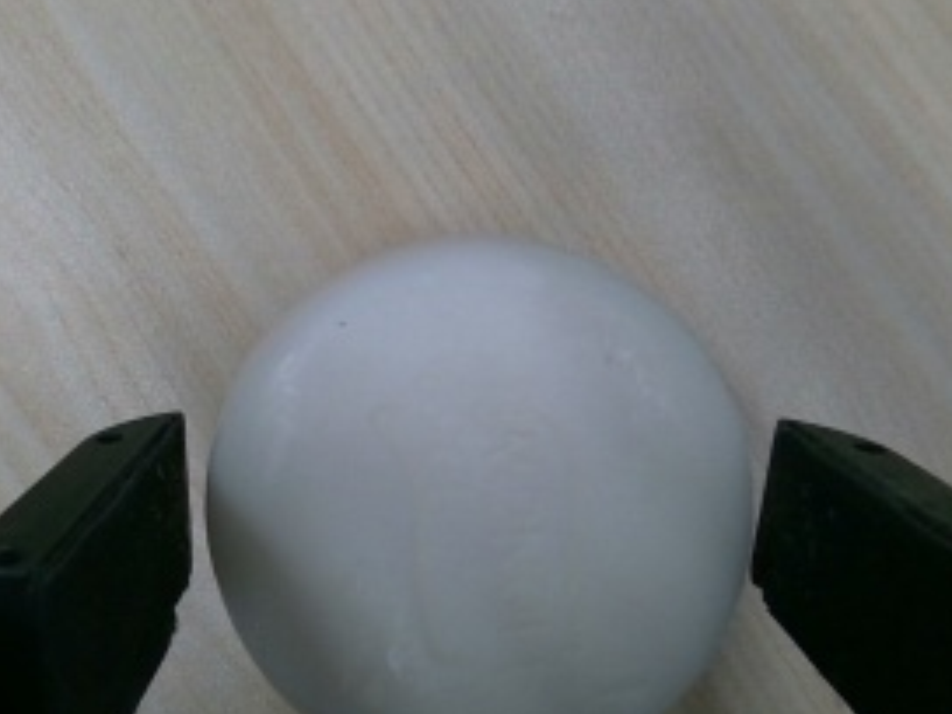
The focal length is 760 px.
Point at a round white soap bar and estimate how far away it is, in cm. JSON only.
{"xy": [477, 467], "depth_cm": 7.1}
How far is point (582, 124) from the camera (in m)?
0.117
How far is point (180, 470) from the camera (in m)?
0.089
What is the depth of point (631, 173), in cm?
11.8
